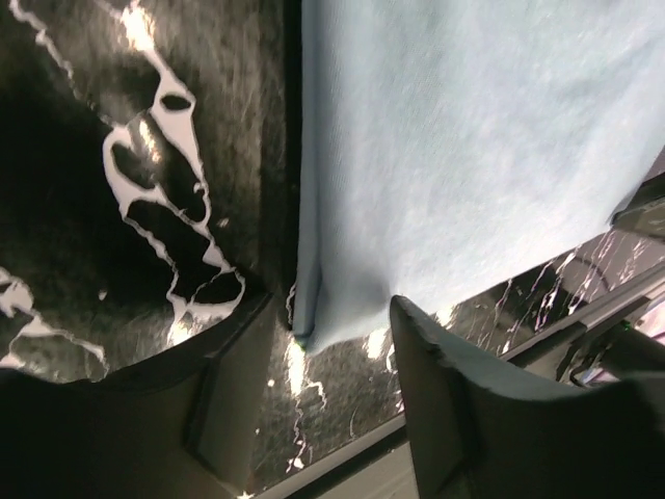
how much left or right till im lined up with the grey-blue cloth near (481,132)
5.6 centimetres right
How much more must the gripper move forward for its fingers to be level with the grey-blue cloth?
approximately 4.9 centimetres
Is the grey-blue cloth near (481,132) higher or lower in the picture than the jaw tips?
higher
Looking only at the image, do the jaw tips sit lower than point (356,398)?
no
